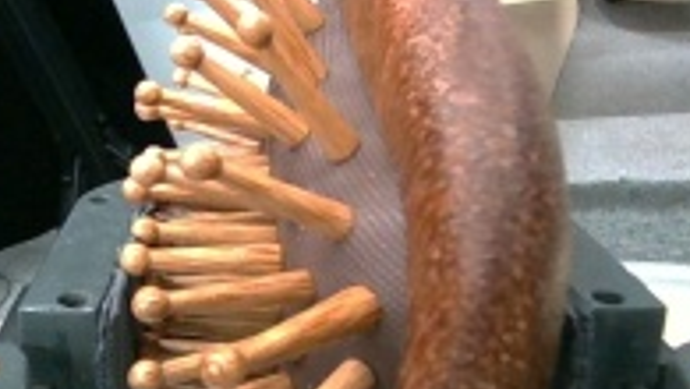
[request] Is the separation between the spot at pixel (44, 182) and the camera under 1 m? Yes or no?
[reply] no
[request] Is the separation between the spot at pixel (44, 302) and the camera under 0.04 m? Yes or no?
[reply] no
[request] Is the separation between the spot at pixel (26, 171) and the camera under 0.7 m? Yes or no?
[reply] no
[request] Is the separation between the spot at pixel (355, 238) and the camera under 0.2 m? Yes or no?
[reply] yes
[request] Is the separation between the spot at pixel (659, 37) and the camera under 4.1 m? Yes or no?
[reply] yes
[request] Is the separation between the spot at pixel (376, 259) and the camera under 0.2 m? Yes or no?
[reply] yes
